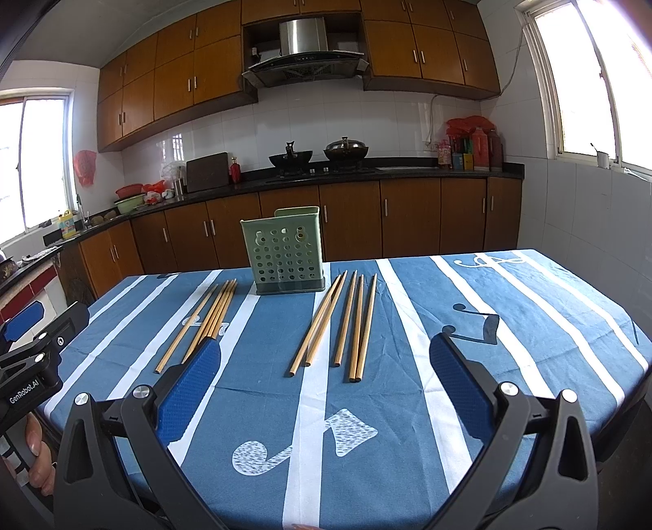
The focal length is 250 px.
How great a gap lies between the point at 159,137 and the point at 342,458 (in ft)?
9.028

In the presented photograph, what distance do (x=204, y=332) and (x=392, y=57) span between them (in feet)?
6.499

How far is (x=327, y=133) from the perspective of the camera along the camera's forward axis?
1884 millimetres

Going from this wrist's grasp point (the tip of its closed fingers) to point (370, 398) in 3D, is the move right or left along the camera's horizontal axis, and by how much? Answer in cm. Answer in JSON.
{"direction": "right", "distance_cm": 4.6}

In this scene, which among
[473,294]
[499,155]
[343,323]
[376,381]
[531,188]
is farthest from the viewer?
[499,155]

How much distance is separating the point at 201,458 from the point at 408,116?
2.339 meters

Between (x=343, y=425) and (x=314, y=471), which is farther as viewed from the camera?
(x=343, y=425)

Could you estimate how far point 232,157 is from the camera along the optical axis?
1.872m

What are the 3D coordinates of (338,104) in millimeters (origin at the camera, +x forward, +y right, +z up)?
(1788, 109, 1330)

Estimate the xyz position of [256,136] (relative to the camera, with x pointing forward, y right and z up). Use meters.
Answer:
(1.891, -0.592, 1.094)

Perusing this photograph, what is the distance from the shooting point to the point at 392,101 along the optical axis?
5.772ft

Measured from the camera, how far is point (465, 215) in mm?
1542

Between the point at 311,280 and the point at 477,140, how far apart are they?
1869mm

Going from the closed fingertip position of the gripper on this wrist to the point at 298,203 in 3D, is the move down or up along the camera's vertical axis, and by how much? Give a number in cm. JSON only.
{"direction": "up", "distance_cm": 42.2}

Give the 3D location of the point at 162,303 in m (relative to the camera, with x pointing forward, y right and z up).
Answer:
(0.453, -0.348, -0.082)

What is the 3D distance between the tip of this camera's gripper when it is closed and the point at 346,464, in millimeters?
141

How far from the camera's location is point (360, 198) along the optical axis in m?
1.527

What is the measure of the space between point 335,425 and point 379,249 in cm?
151.6

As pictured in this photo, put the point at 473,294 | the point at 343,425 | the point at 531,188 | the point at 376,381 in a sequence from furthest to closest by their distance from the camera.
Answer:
the point at 531,188, the point at 473,294, the point at 376,381, the point at 343,425

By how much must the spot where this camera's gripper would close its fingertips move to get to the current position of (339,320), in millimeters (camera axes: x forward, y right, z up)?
(243, 19, -47)

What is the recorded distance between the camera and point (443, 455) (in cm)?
15.6

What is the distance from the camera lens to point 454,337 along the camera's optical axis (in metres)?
0.299

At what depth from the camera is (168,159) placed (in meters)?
1.939

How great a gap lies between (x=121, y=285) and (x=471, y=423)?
31.94 inches

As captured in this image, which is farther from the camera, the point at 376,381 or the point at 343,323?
the point at 343,323

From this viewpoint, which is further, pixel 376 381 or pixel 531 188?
pixel 531 188

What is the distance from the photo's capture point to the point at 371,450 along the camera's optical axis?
0.579 ft
